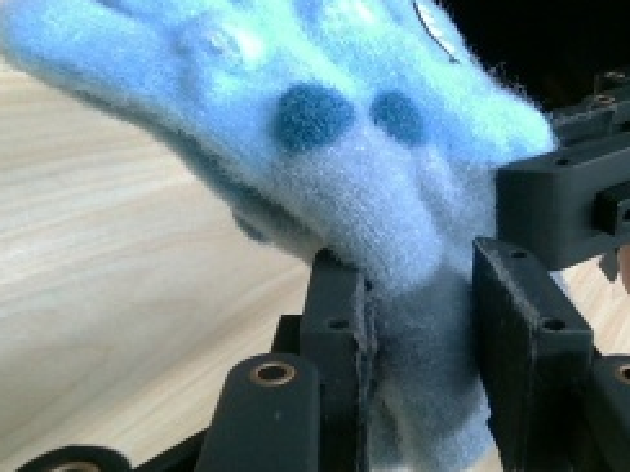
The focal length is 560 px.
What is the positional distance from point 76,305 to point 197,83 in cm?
15.2

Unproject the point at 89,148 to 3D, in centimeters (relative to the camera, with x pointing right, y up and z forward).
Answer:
(-9.7, 3.8, 25.5)

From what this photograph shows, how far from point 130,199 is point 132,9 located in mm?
164

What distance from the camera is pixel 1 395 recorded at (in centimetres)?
19.2

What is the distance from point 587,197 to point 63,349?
0.185 m

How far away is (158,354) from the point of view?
0.744 ft

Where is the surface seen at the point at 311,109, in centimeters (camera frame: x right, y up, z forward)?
(0.0, 2.1, 9.6)

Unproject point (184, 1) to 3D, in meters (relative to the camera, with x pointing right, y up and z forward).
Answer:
(-0.022, 0.040, 0.099)

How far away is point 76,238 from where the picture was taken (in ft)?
0.761

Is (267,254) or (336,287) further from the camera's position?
(267,254)

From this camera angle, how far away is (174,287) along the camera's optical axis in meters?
0.245

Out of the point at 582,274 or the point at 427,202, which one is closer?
the point at 427,202

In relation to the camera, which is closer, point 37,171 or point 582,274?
point 37,171

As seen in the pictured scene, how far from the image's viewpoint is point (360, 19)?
0.364 feet

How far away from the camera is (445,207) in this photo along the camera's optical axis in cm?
10.1

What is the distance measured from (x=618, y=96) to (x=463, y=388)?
0.090 m

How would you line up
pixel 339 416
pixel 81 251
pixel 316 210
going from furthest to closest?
1. pixel 81 251
2. pixel 316 210
3. pixel 339 416

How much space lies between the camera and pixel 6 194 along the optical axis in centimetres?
22.6

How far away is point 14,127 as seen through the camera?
0.792 ft

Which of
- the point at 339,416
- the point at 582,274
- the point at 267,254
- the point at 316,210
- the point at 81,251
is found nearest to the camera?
the point at 339,416

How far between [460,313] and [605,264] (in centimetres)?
46.0

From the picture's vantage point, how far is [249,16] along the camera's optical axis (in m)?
0.101

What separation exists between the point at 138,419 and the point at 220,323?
0.174 feet
